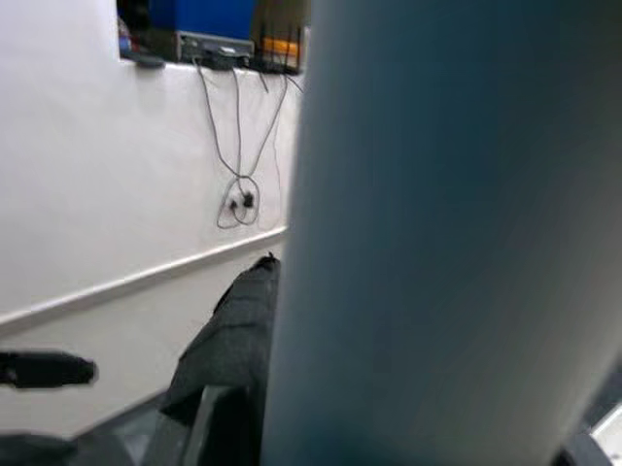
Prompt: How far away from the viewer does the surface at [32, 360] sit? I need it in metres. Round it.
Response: 0.26 m

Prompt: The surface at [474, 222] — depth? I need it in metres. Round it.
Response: 0.04 m

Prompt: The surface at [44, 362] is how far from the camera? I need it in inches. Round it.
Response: 11 in

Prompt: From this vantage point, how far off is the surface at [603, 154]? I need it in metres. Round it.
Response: 0.04 m

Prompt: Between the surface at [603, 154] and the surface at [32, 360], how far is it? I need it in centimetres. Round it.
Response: 33 cm

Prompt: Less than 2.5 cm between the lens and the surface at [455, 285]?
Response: No

